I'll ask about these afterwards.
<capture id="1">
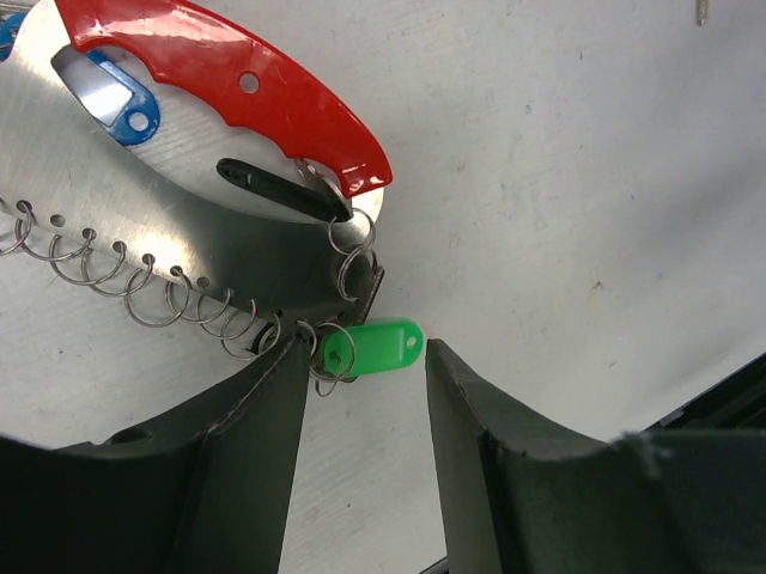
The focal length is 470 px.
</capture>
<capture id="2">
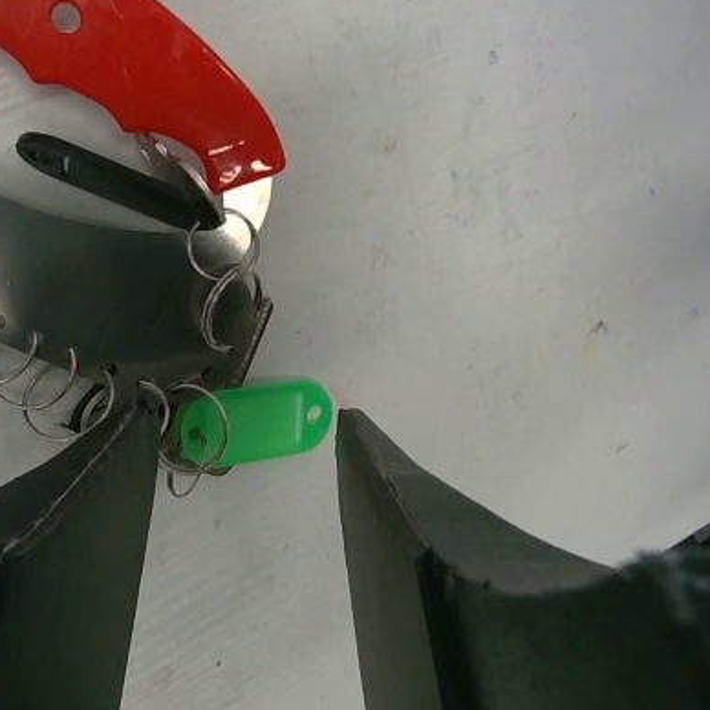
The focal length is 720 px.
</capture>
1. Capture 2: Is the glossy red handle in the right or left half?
Left.
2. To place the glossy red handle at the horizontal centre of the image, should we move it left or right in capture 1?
Right.
